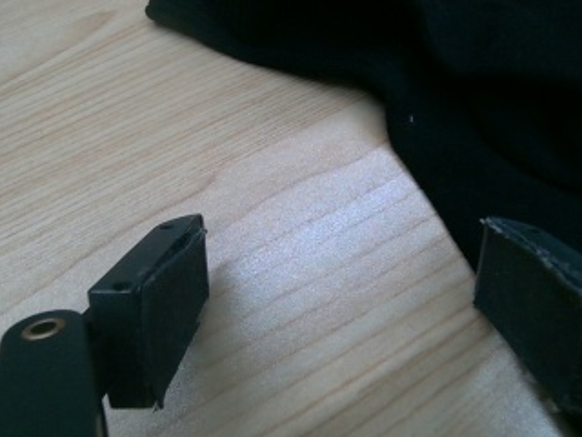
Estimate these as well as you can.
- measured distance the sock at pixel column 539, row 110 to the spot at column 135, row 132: 12.7 centimetres
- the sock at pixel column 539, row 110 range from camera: 11.6 centimetres
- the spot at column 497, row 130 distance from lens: 11.3 centimetres
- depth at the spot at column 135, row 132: 13.1 centimetres
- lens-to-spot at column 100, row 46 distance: 15.1 centimetres
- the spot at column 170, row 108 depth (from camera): 13.6 centimetres
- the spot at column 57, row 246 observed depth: 11.3 centimetres
